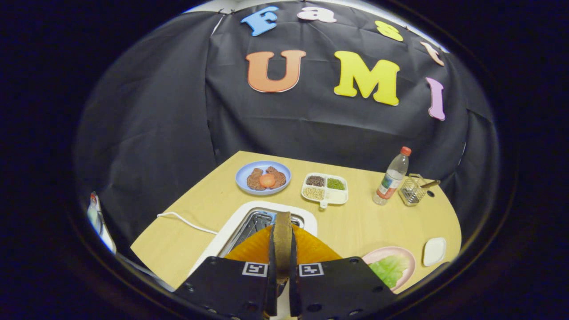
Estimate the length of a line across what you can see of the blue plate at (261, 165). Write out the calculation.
Physical size ≈ 20.6 cm
Edges: (235, 178), (290, 178)
Size in the image = 290 − 235 = 55 px
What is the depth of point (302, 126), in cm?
71.1
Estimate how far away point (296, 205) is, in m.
0.421
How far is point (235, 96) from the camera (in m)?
0.674
